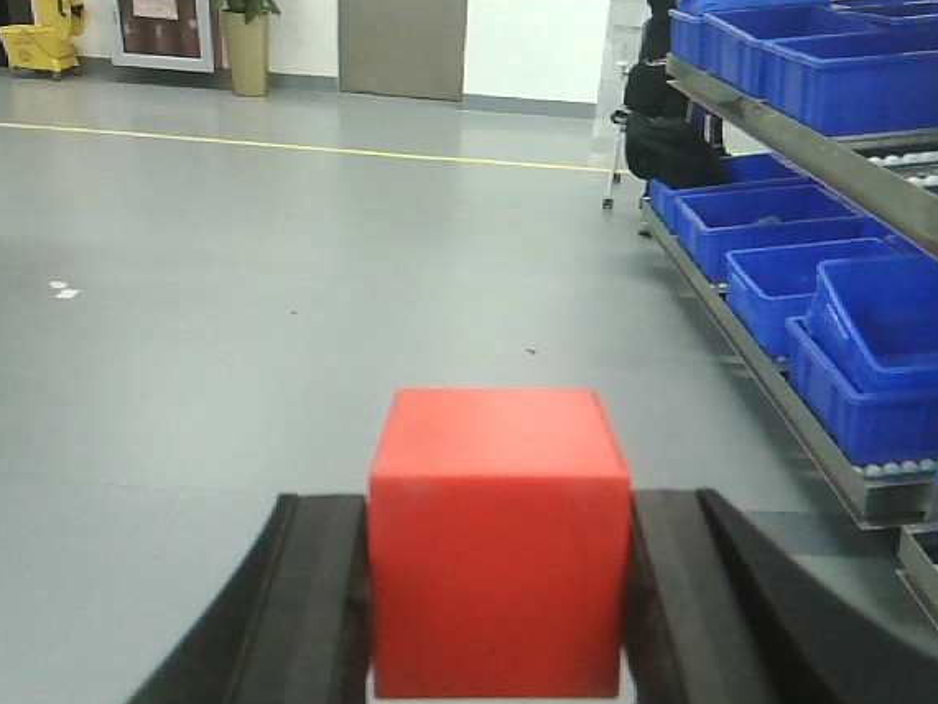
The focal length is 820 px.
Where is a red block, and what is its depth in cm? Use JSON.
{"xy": [501, 509], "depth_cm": 10.5}
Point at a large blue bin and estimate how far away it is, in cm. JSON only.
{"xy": [907, 321], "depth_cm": 172.3}
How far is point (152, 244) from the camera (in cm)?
290.4
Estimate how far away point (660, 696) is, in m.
0.091
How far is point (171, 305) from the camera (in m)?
2.467
